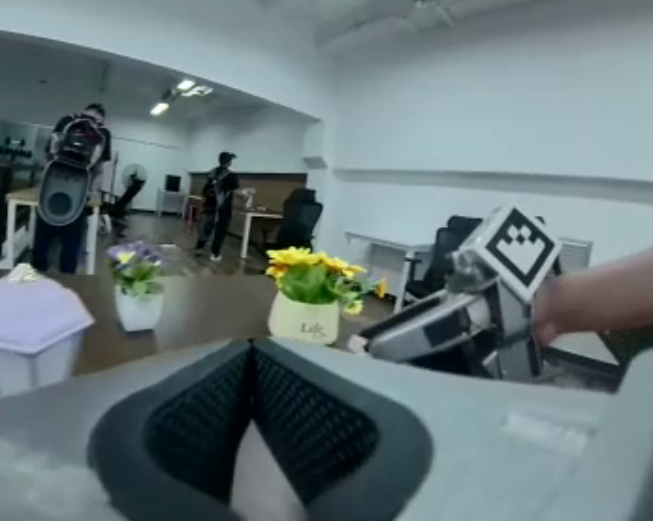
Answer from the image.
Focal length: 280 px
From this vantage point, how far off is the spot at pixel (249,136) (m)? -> 4.517
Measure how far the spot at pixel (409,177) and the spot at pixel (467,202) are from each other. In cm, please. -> 66.4
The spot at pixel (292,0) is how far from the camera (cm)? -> 218.0
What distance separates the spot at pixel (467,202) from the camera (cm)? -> 269.5
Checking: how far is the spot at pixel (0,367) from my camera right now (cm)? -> 8.5
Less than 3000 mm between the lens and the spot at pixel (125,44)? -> yes
